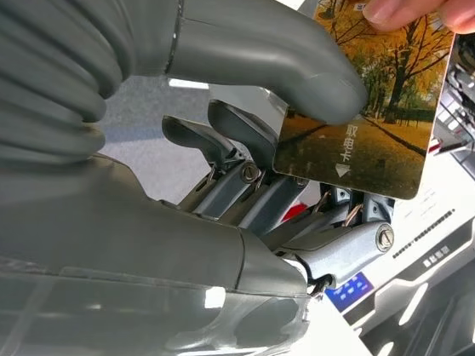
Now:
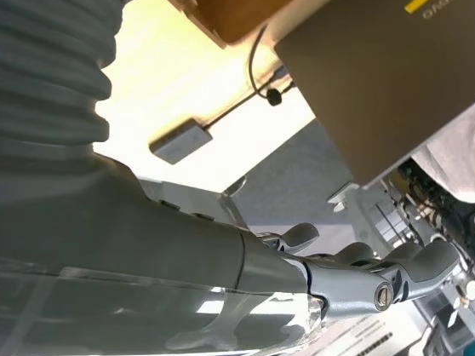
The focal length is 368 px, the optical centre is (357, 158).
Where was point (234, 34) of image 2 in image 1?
out of view
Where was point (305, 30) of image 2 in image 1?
out of view
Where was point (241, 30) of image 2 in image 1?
out of view
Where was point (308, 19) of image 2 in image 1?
out of view
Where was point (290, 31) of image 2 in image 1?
out of view
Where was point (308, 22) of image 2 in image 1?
out of view
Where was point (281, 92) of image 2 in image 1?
out of view
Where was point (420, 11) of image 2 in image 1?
out of view
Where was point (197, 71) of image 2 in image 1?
out of view
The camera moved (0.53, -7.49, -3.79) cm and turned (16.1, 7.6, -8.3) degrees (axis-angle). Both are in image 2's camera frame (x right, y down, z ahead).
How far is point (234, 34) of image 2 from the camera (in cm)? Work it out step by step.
Match in image 1: out of view, so can't triangulate
Depth by eye ≈ 22.5 cm
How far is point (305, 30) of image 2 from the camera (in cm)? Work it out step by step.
Match in image 1: out of view, so can't triangulate
Depth by eye ≈ 40.2 cm
